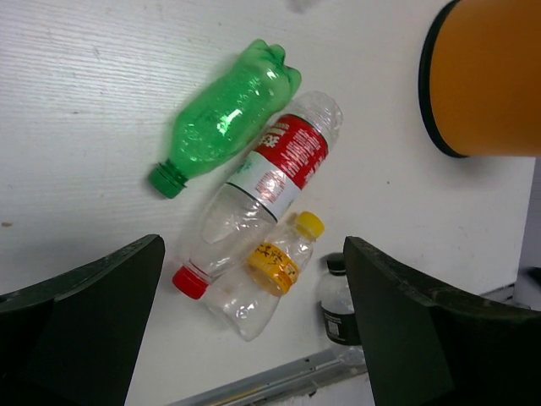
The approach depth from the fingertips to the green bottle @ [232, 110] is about 0.155 m.
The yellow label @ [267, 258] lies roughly 0.180 m from the fingertips.
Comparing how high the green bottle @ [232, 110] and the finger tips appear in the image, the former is higher.
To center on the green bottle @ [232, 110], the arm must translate left.
